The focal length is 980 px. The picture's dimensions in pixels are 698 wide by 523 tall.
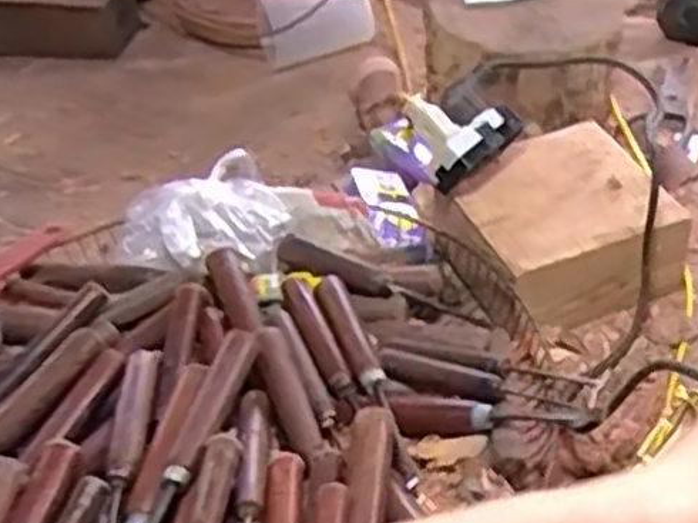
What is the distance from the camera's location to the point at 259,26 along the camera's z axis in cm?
110.8

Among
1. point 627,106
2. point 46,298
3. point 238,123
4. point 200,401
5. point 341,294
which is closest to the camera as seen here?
point 200,401

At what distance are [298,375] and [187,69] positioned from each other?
0.640 metres

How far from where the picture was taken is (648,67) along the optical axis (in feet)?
3.271

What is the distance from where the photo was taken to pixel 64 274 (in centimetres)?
80.7

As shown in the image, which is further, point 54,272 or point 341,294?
point 54,272

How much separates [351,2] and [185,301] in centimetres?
48.9

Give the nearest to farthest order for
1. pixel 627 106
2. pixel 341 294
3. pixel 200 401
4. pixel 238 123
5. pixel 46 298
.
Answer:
pixel 200 401 < pixel 341 294 < pixel 46 298 < pixel 627 106 < pixel 238 123

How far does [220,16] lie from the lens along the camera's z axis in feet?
3.956

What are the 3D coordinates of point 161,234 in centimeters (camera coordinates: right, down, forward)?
(-14.5, -2.1, 79.2)

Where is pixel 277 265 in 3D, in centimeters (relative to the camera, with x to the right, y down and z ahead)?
(-5.4, 0.3, 77.1)

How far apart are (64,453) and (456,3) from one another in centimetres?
54.2

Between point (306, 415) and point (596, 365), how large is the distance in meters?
0.215

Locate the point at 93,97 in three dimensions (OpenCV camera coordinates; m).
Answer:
(-0.289, -0.187, 1.169)

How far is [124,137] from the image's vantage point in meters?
1.105

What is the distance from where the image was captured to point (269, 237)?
78.2cm

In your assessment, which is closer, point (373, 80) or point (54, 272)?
point (54, 272)

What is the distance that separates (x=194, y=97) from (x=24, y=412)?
57.2cm

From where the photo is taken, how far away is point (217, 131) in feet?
3.583

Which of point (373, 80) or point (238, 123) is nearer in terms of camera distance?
point (373, 80)

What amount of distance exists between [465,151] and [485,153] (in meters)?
0.024

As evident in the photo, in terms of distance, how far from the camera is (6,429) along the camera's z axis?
642mm

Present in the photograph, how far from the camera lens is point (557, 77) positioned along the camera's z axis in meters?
0.875
